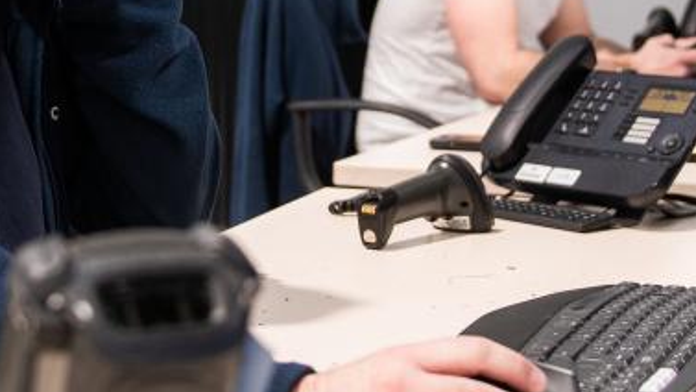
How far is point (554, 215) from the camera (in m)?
1.61
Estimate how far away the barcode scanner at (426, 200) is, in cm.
155.2
